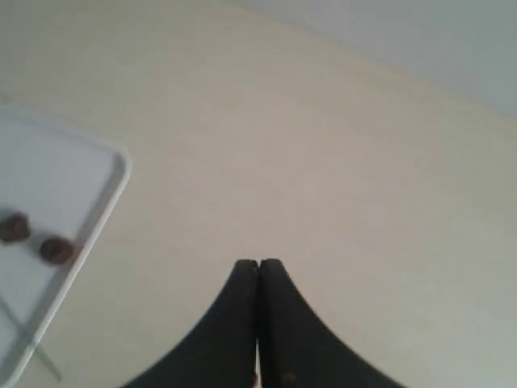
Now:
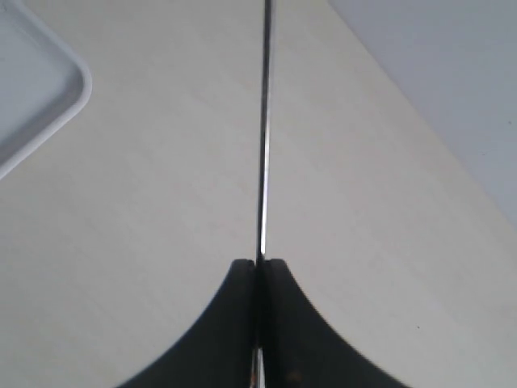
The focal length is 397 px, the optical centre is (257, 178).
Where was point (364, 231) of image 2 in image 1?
[404, 188]
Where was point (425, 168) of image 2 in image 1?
[449, 113]
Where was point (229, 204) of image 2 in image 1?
[273, 203]
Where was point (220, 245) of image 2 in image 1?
[276, 237]
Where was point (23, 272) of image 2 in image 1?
[137, 297]
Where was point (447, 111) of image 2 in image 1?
[451, 54]
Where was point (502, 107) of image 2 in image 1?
[496, 32]
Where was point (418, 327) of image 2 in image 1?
[486, 259]
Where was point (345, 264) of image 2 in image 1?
[393, 222]
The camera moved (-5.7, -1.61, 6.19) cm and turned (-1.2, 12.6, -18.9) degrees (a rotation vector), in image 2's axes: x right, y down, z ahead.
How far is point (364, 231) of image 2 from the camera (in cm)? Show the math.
Same point in image 1: (404, 188)
Lens distortion: small
With the camera's turn undone = (404, 188) rotated by (1.2, -12.6, 18.9) degrees = (303, 210)
Disparity in x = 303 - 364 = -61 px
Pixels from centre = 303 - 257 = 46 px
Depth = (focal length · move right - pixels from centre · move ahead) / disparity = (397 · (-5.7) - 46 · 6.19) / (-61) = (-2262.9 - 284.74) / (-61) = -2547.64 / (-61) = 41.8 cm
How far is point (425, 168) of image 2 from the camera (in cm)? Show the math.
Same point in image 1: (449, 113)
Lens distortion: small
With the camera's turn undone = (449, 113) rotated by (1.2, -12.6, 18.9) degrees = (363, 157)
Disparity in x = 363 - 425 = -62 px
Pixels from centre = 363 - 257 = 106 px
Depth = (focal length · move right - pixels from centre · move ahead) / disparity = (397 · (-5.7) - 106 · 6.19) / (-62) = (-2262.9 - 656.14) / (-62) = -2919.04 / (-62) = 47.1 cm
